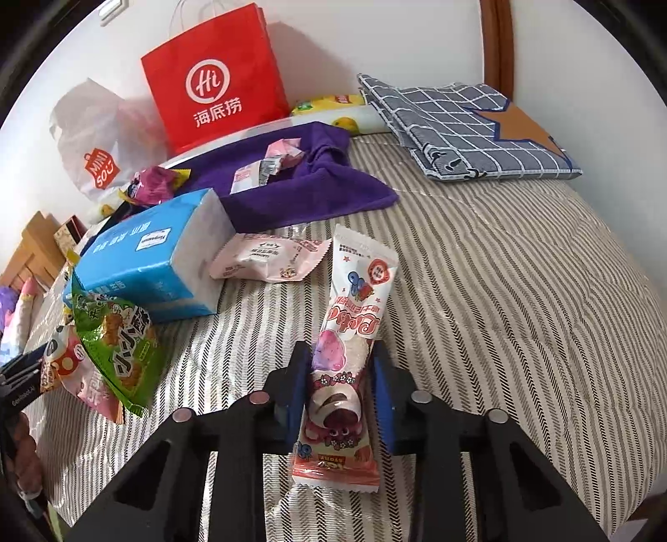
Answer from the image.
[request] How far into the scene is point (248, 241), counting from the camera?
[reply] Approximately 0.172 m.
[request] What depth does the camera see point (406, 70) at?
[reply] Approximately 0.384 m.
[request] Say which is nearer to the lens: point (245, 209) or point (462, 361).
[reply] Point (462, 361).
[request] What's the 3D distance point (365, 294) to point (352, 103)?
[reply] Approximately 0.425 m.
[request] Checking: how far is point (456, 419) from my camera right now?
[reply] Approximately 0.065 m.
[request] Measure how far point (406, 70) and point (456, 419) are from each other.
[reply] Approximately 0.592 m.
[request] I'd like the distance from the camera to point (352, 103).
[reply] Approximately 0.382 m.
